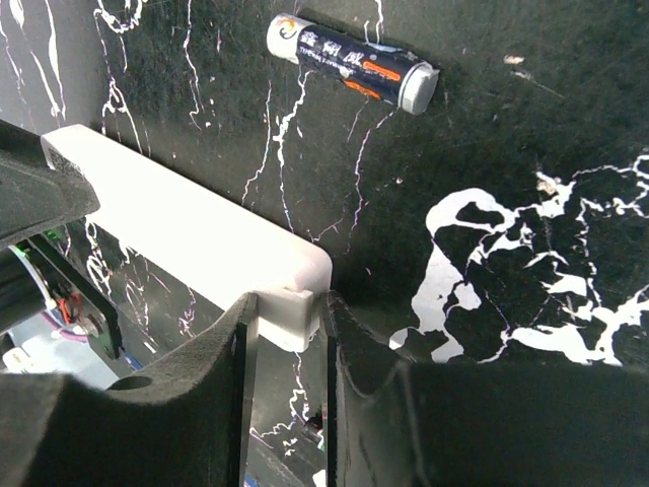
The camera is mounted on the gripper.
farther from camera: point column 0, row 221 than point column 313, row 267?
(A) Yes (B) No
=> (A)
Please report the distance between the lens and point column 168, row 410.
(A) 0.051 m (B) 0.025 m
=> (A)
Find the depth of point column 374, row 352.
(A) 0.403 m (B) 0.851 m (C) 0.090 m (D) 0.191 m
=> (C)
